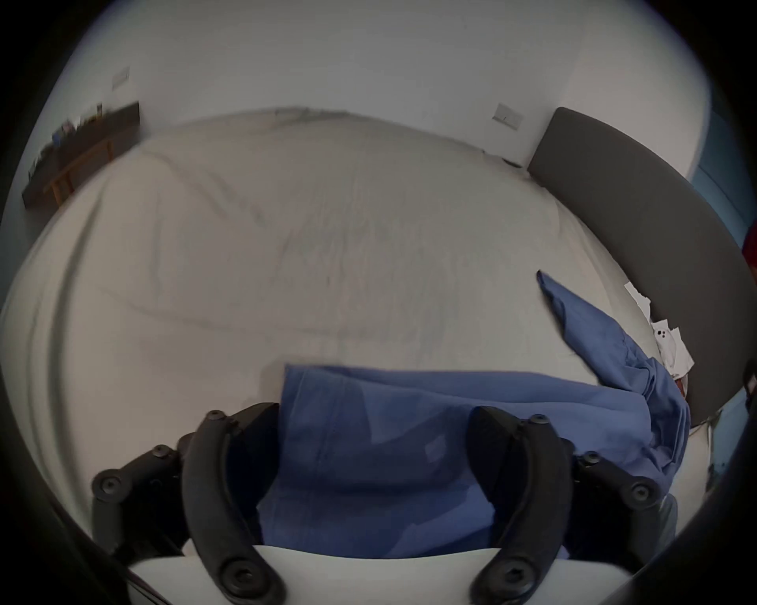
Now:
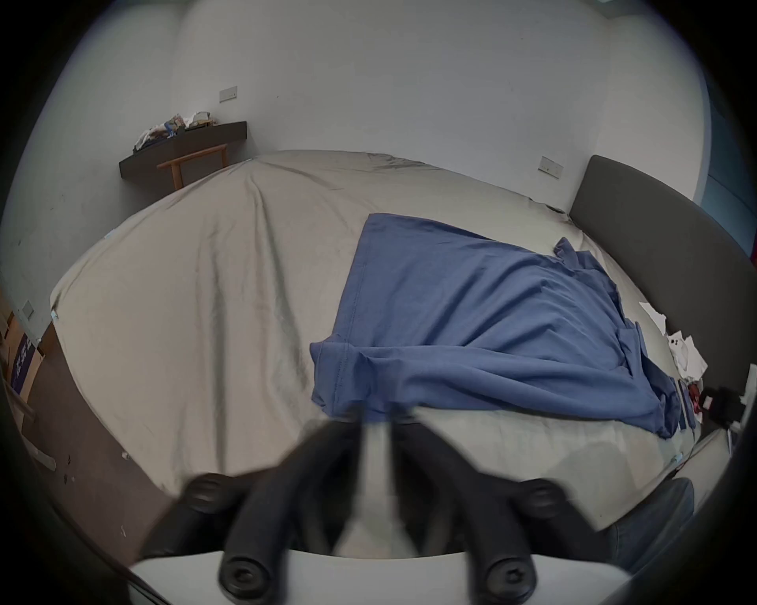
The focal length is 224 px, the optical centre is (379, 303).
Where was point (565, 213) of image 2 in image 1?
[524, 167]
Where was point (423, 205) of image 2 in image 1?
[328, 174]
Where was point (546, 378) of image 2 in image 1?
out of view
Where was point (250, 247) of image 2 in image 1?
out of view
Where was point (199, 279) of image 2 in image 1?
out of view
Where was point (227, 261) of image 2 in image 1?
out of view
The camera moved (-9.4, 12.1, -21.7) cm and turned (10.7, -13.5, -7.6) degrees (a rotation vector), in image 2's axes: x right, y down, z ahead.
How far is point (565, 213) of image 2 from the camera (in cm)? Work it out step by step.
Match in image 1: (524, 167)
Lens distortion: too large to triangulate
Depth by eye ≈ 110.3 cm
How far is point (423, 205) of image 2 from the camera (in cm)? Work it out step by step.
Match in image 1: (328, 174)
Lens distortion: too large to triangulate
Depth by eye ≈ 53.9 cm
